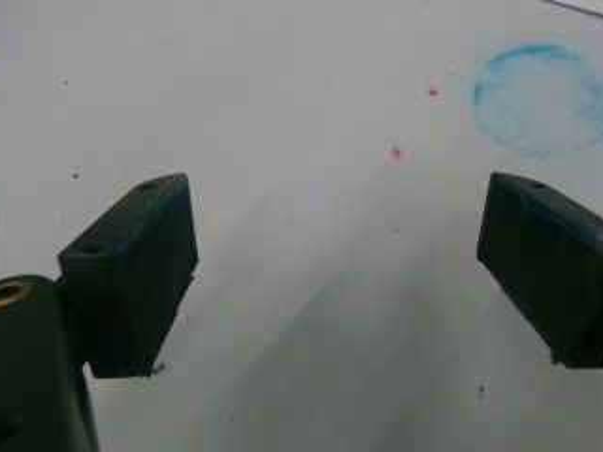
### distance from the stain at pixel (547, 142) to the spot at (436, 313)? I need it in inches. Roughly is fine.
Just about 3in.

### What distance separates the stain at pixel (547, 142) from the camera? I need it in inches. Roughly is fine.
I'd say 5in.

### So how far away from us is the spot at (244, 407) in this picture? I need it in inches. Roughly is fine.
Depth: 5in.

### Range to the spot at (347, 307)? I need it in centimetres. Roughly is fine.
Roughly 12cm from the viewpoint.

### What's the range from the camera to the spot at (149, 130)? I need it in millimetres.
It's 177mm away.

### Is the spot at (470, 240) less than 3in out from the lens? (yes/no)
no

